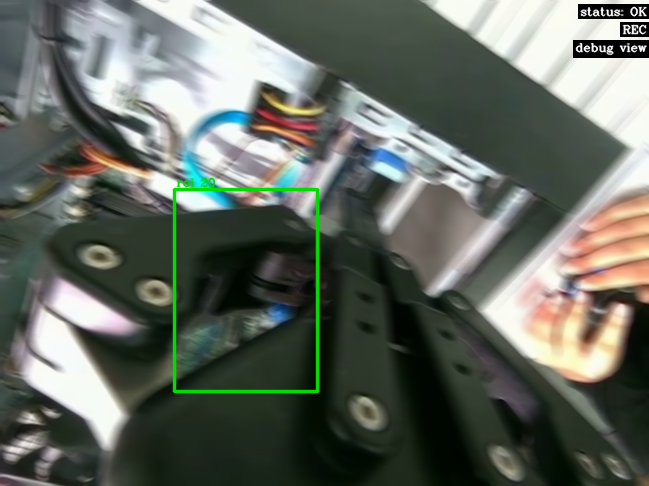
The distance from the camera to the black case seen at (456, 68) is 15.1 centimetres.
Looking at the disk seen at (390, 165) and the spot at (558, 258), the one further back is the spot at (558, 258).
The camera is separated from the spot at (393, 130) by 16.7 centimetres.
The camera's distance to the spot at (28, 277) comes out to 35.3 centimetres.
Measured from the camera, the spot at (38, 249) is 34.9 centimetres away.
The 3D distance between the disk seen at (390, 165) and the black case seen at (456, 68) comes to 4.7 centimetres.
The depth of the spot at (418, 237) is 29.8 centimetres.
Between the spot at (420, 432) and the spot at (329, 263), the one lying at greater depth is the spot at (329, 263).
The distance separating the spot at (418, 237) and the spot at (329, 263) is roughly 19.9 centimetres.
